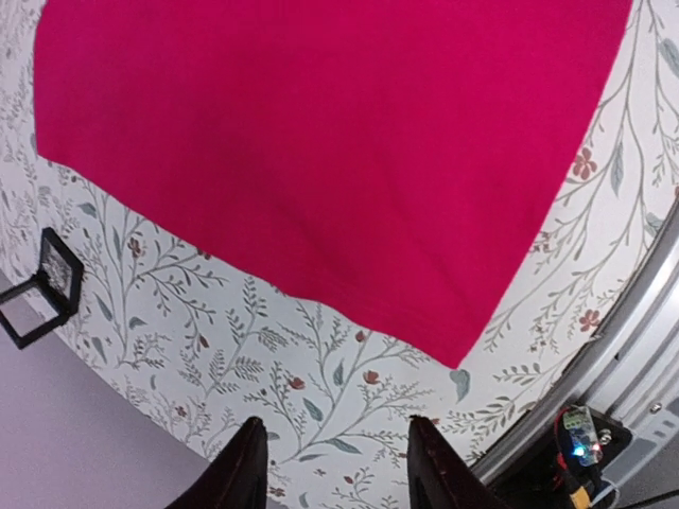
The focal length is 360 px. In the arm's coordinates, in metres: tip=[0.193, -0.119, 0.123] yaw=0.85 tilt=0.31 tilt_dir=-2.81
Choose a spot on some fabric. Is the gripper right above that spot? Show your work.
Fabric: at (234, 119)
Where the gripper would land: (393, 281)
Offset right in the image ≈ -0.097 m
Offset up in the image ≈ 0.094 m
Image right, in the arm's axes = (cos(yaw), sin(yaw)) = (cos(0.85), sin(0.85)) = (0.660, 0.751)
Image up, in the arm's axes = (-sin(yaw), cos(yaw)) = (-0.751, 0.660)
Move = offset right × image right + offset up × image up = -0.097 × (0.660, 0.751) + 0.094 × (-0.751, 0.660) = (-0.135, -0.011) m
Goal = tip + move = (0.193, -0.119) + (-0.135, -0.011) = (0.058, -0.130) m
Length of the move = √((-0.135)² + (-0.011)²) = 0.135 m
Lined up (within 0.02 m)? 0.135 ≥ 0.02, so no
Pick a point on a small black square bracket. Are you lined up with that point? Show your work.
Small black square bracket: at (57, 278)
Where the gripper would land: (393, 281)
Offset right in the image ≈ -0.327 m
Offset up in the image ≈ -0.034 m
Image right, in the arm's axes = (cos(yaw), sin(yaw)) = (cos(0.85), sin(0.85)) = (0.660, 0.751)
Image up, in the arm's axes = (-sin(yaw), cos(yaw)) = (-0.751, 0.660)
Move = offset right × image right + offset up × image up = -0.327 × (0.660, 0.751) + (-0.034) × (-0.751, 0.660) = (-0.190, -0.268) m
Goal = tip + move = (0.193, -0.119) + (-0.190, -0.268) = (0.003, -0.387) m
Length of the move = √((-0.190)² + (-0.268)²) = 0.329 m
Lined up (within 0.02 m)? 0.329 ≥ 0.02, so no
